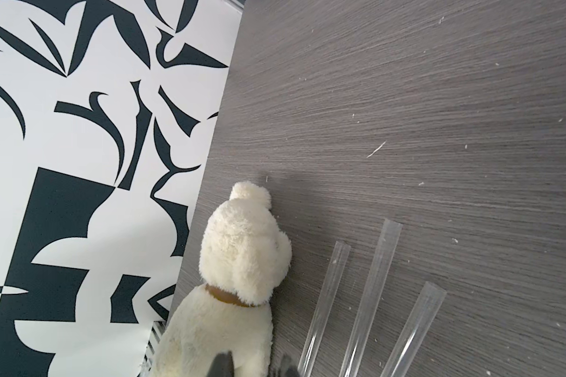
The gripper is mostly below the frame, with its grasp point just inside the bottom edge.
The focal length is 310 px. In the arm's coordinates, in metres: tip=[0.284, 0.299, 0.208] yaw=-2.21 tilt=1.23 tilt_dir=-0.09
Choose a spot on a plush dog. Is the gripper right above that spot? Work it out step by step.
Plush dog: pixel (222, 315)
Spot straight below the gripper: (525, 369)
Offset right in the picture ≈ -0.229 m
Offset up in the picture ≈ 0.043 m
Picture right, in the arm's axes = (cos(yaw), sin(yaw)) = (cos(-2.21), sin(-2.21)) = (-0.597, -0.803)
Picture up, in the arm's axes = (-sin(yaw), cos(yaw)) = (0.803, -0.597)
Move = offset right × picture right + offset up × picture up = -0.229 × (-0.597, -0.803) + 0.043 × (0.803, -0.597) = (0.171, 0.158) m
New position = tip + move = (0.284, 0.299) + (0.171, 0.158) = (0.455, 0.457) m
Distance to move = √(0.171² + 0.158²) = 0.233 m
Lined up (within 0.02 m)? 0.233 ≥ 0.02, so no
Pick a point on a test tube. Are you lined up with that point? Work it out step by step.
Test tube: pixel (387, 243)
Spot straight below the gripper: (525, 369)
Offset right in the picture ≈ -0.078 m
Offset up in the picture ≈ 0.094 m
Picture right, in the arm's axes = (cos(yaw), sin(yaw)) = (cos(-2.21), sin(-2.21)) = (-0.597, -0.803)
Picture up, in the arm's axes = (-sin(yaw), cos(yaw)) = (0.803, -0.597)
Move = offset right × picture right + offset up × picture up = -0.078 × (-0.597, -0.803) + 0.094 × (0.803, -0.597) = (0.122, 0.007) m
New position = tip + move = (0.284, 0.299) + (0.122, 0.007) = (0.406, 0.306) m
Distance to move = √(0.122² + 0.007²) = 0.122 m
Lined up (within 0.02 m)? 0.122 ≥ 0.02, so no
